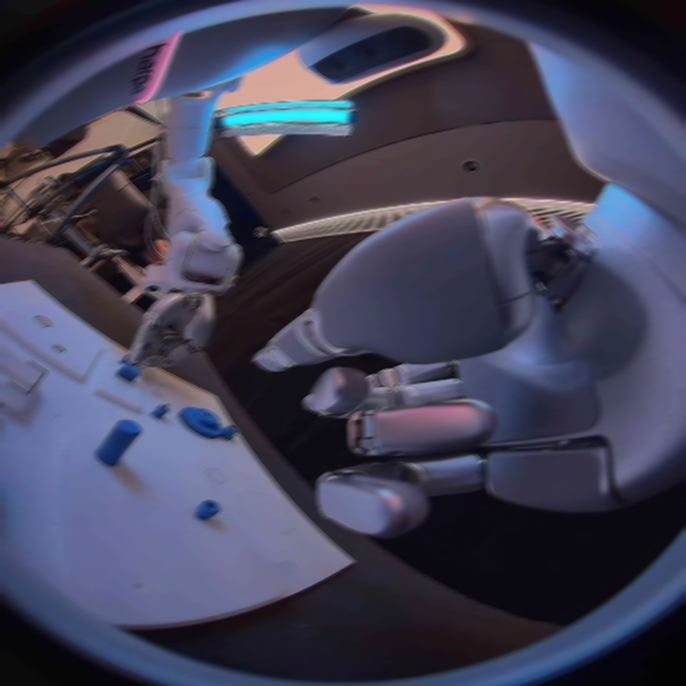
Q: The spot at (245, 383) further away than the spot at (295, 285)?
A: no
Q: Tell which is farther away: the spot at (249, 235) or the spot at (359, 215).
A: spot at (249, 235)
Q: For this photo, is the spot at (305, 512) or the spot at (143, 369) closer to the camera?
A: spot at (305, 512)
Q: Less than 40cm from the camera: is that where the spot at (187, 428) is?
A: yes
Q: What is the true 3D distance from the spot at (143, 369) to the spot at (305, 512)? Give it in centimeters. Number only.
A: 31.2
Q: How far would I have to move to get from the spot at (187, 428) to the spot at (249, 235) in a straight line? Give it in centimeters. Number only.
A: 301.3
